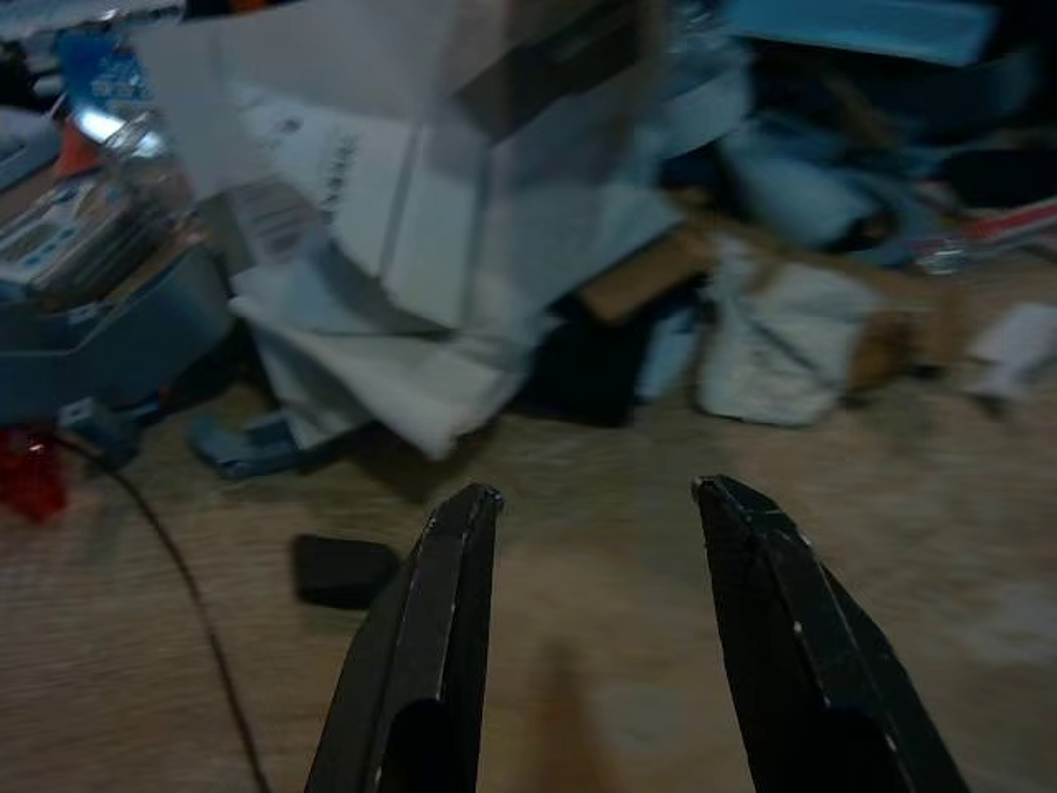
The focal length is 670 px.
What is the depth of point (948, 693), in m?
0.17
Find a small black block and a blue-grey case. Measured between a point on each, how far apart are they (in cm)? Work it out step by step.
Small black block: at (344, 565), depth ≈ 20.4 cm
Blue-grey case: at (116, 341), depth ≈ 23.9 cm
Offset across the image ≈ 11.7 cm
Depth offset = 23.9 − 20.4 = 3.5 cm
Distance = √(offset across the image² + depth offset²) = √(11.7² + 3.5²) = 12.2 cm
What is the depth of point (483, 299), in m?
0.23
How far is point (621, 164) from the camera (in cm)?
23.1
